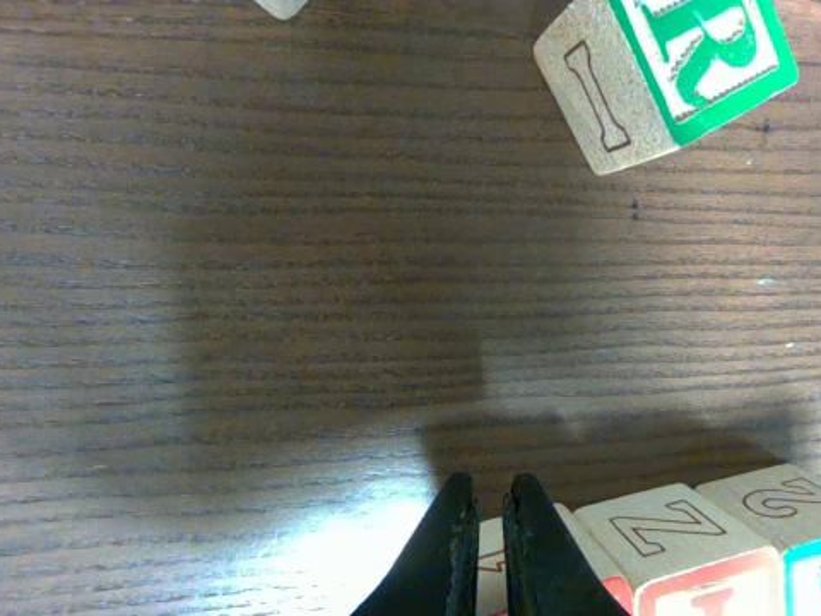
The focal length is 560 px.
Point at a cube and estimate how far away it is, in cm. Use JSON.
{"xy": [700, 567], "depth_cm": 9.9}
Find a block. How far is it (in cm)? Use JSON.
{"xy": [659, 67], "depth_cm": 8.8}
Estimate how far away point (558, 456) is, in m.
0.123
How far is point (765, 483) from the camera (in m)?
0.128
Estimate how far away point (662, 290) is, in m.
0.125
